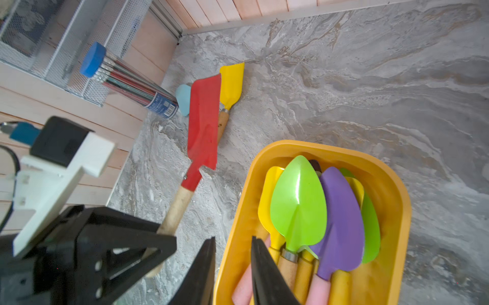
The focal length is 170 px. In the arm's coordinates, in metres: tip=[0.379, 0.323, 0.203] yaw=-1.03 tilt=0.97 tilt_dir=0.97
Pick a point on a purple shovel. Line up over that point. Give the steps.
Purple shovel: pixel (338, 250)
Going straight down, the gripper lands at: (295, 235)
Error right in the image ≈ 0.043 m
Error up in the image ≈ -0.012 m
Image right, in the arm's axes = (cos(yaw), sin(yaw)) = (cos(-1.03), sin(-1.03)) = (0.515, -0.857)
Image up, in the arm's axes = (-sin(yaw), cos(yaw)) = (0.857, 0.515)
Move = error right · image right + error up · image up = 0.043 · (0.515, -0.857) + (-0.012) · (0.857, 0.515) = (0.012, -0.043) m
Target = tip + move = (0.379, 0.323) + (0.012, -0.043) = (0.391, 0.280) m
Length of the move = √(0.012² + (-0.043)²) = 0.045 m
Lined up already (within 0.02 m)? 0.045 ≥ 0.02, so no
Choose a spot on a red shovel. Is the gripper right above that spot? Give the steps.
Red shovel: pixel (206, 88)
Going straight down, the gripper lands at: (295, 235)
Error right in the image ≈ -0.050 m
Error up in the image ≈ 0.141 m
Image right, in the arm's axes = (cos(yaw), sin(yaw)) = (cos(-1.03), sin(-1.03)) = (0.515, -0.857)
Image up, in the arm's axes = (-sin(yaw), cos(yaw)) = (0.857, 0.515)
Move = error right · image right + error up · image up = -0.050 · (0.515, -0.857) + 0.141 · (0.857, 0.515) = (0.095, 0.115) m
Target = tip + move = (0.379, 0.323) + (0.095, 0.115) = (0.474, 0.438) m
Length of the move = √(0.095² + 0.115²) = 0.149 m
Lined up (within 0.02 m)? 0.149 ≥ 0.02, so no
